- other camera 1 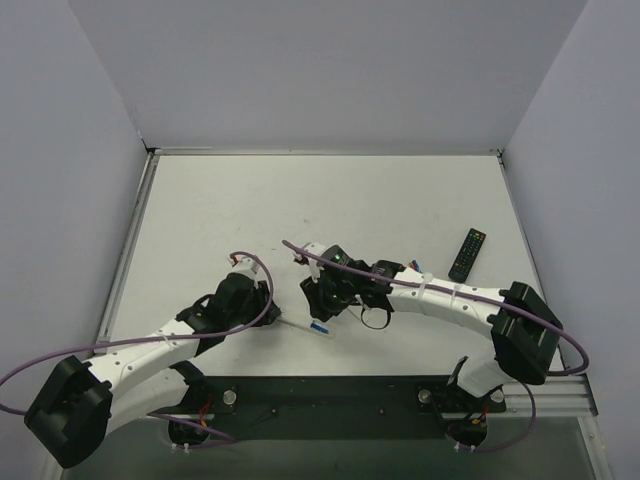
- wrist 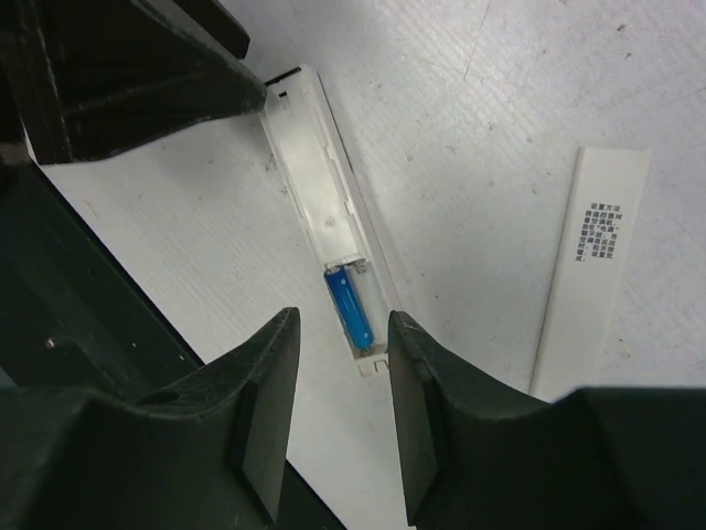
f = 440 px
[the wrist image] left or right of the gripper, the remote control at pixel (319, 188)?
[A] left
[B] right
[A]
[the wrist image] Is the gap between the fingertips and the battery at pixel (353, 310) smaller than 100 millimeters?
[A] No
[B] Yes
[B]
